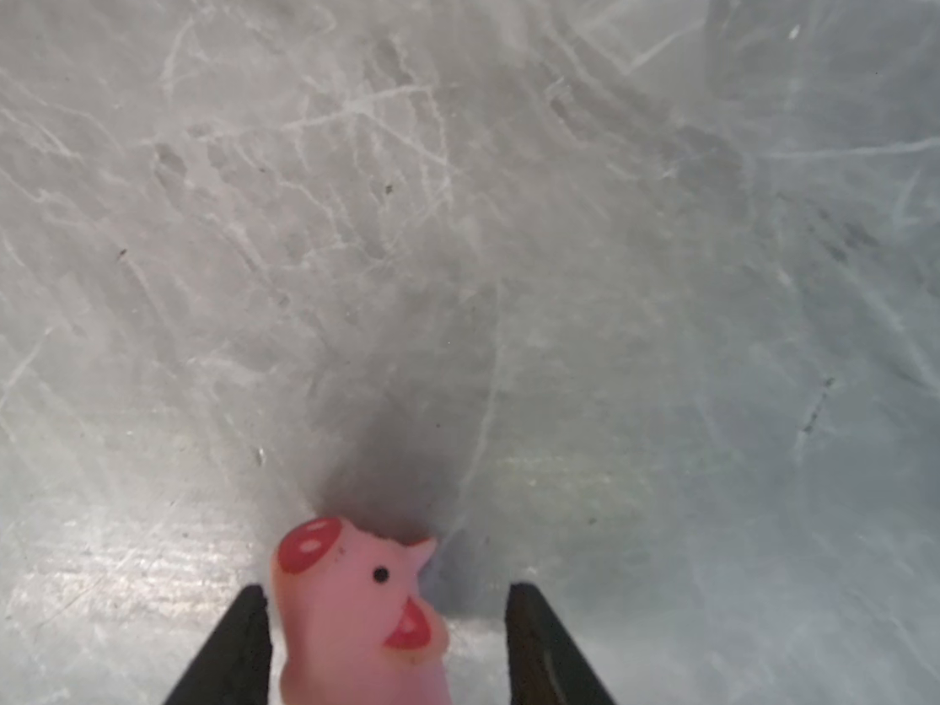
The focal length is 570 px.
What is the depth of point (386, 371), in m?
0.12
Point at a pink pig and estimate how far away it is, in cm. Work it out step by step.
Position in the image: (365, 676)
Endpoints: (286, 665), (445, 651)
Apparent size = √((445 - 286)² + (665 - 651)²) = 160 px
Actual size ≈ 2.7 cm
Depth = focal length × actual size / apparent size = 570 × 2.7 / 160 = 9.6 cm
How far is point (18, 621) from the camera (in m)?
0.12
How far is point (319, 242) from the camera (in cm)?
12.2
